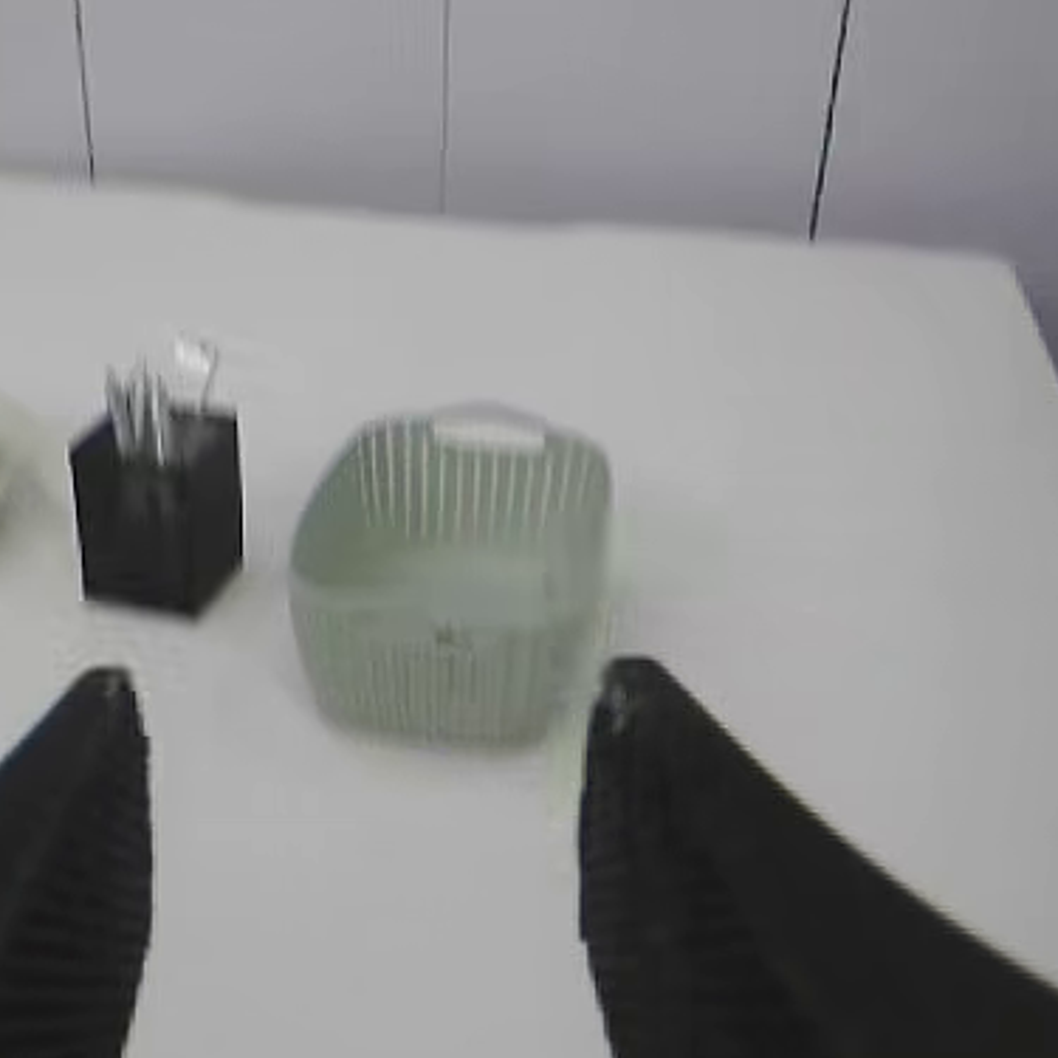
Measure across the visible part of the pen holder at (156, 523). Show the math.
Actual span ≈ 9.5 cm
Edge pixels: (77, 519), (240, 510)
Apparent span = √((240 − 77)² + (519 − 510)²) = 163 px
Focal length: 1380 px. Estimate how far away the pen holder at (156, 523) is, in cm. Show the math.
Depth = focal length × actual span / apparent span = 1380 × 9.5 / 163 = 80.4 cm
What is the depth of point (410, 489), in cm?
83.6
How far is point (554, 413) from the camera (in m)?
1.03
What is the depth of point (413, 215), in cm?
150.3
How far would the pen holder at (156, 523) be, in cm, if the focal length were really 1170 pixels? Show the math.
Depth = focal length × actual span / apparent span = 1170 × 9.5 / 163 = 68.2 cm
